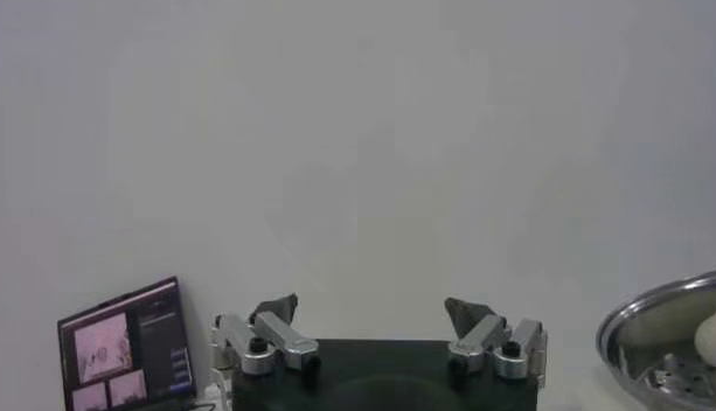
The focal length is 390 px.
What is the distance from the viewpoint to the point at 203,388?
79.5 centimetres

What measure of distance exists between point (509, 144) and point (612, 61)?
0.640ft

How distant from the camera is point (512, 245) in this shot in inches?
25.60

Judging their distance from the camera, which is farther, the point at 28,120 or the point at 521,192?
the point at 28,120

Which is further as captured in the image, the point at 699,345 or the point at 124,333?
the point at 124,333

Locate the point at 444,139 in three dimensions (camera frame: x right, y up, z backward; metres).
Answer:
(0.152, 0.116, -0.675)

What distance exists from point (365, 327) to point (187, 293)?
397mm

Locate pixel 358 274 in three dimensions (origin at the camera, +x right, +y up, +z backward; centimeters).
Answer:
(0.0, -13.1, -72.5)

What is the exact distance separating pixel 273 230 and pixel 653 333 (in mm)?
616

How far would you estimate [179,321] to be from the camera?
31.54 inches

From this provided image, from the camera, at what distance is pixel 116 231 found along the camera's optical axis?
87.0cm

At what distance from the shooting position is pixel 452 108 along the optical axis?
0.669m

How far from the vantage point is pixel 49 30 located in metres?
0.885

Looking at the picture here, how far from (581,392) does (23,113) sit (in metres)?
1.226

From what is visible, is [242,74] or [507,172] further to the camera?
[242,74]

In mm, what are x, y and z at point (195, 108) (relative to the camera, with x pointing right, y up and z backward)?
(-341, 204, -806)

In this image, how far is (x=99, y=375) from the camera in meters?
0.842

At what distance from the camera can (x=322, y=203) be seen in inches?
29.15

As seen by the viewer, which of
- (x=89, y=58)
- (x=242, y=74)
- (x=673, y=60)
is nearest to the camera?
(x=673, y=60)

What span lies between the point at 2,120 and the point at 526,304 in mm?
1246

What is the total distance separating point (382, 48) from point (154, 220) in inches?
23.74

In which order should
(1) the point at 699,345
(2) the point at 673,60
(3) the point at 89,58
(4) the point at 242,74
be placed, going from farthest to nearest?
(3) the point at 89,58
(4) the point at 242,74
(2) the point at 673,60
(1) the point at 699,345

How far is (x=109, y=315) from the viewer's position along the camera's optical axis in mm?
852
